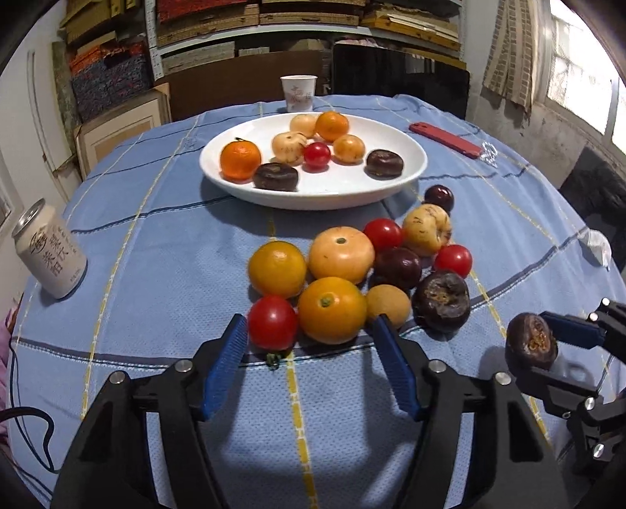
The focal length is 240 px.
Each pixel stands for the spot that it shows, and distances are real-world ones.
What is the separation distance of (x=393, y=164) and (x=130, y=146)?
556mm

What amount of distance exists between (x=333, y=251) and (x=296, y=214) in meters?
0.08

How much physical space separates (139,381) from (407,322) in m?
0.14

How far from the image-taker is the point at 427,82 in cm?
105.6

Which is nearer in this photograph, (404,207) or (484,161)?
(404,207)

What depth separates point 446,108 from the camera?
1.20m

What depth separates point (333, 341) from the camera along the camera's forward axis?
117 mm

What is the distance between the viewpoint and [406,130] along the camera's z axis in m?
0.39

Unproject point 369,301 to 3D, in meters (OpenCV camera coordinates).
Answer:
(0.032, 0.026, 0.132)

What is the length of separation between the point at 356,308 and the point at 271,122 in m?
0.31

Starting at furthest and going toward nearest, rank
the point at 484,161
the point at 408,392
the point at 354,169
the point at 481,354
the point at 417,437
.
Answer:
the point at 484,161 → the point at 354,169 → the point at 481,354 → the point at 417,437 → the point at 408,392

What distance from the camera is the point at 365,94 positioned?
1.07 meters

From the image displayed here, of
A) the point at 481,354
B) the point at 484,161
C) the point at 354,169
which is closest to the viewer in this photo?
the point at 481,354

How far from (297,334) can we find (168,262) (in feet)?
0.41

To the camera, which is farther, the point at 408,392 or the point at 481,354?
the point at 481,354

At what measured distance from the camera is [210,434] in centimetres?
9.4

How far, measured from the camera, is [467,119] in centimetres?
130.4

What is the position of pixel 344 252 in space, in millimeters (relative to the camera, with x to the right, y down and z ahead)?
(19, -1, 145)

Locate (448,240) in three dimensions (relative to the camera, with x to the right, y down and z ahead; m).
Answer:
(0.101, -0.011, 0.161)

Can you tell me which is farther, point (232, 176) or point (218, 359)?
point (232, 176)

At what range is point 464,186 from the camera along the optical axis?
260 mm

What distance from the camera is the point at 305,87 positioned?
15.46 inches

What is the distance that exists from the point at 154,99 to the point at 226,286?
1273 mm
